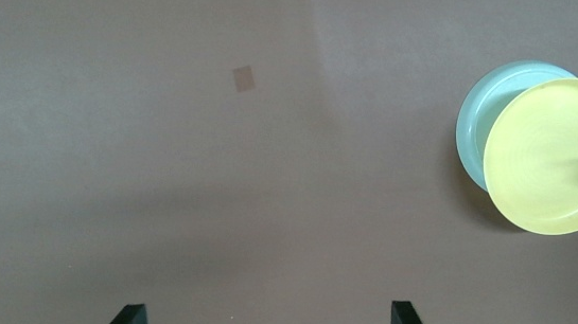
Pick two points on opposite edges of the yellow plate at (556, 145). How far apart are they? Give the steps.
Physical span ≈ 17.3 cm
Edge pixels: (558, 79), (558, 234)
Span in the image = 234 - 79 = 155 px
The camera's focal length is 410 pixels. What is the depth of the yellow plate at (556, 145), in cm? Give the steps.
Depth = focal length · physical span / span in the image = 410 · 17.3 / 155 = 45.8 cm
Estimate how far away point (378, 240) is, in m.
0.538
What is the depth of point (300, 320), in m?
0.549
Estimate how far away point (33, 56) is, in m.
0.521
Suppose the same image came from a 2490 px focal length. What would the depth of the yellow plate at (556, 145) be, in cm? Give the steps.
Depth = focal length · physical span / span in the image = 2490 · 17.3 / 155 = 277.9 cm
